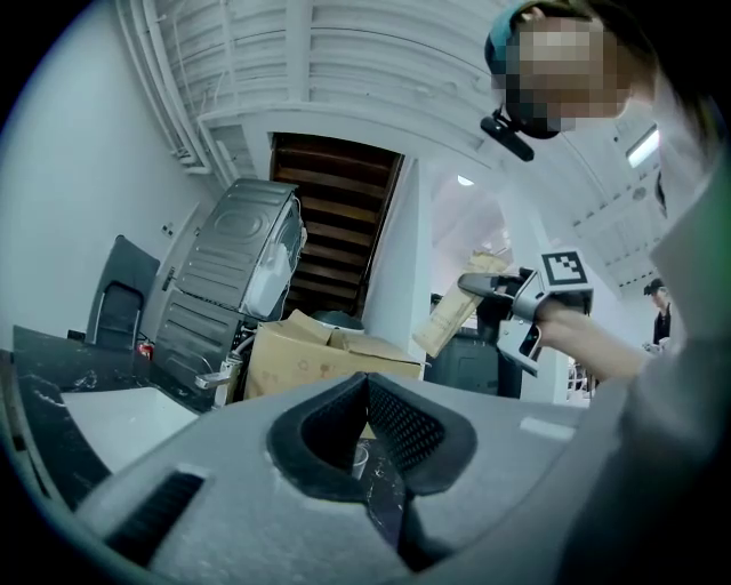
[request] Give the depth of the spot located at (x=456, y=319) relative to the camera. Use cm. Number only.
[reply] 25.3
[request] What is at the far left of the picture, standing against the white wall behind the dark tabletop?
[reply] It is a dark chair.
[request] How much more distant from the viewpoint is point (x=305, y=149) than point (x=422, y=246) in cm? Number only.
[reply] 43.2
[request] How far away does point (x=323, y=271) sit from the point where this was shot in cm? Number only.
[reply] 223.4
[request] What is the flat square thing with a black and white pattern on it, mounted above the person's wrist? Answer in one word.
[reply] Marker
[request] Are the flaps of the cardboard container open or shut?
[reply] The flaps are open.
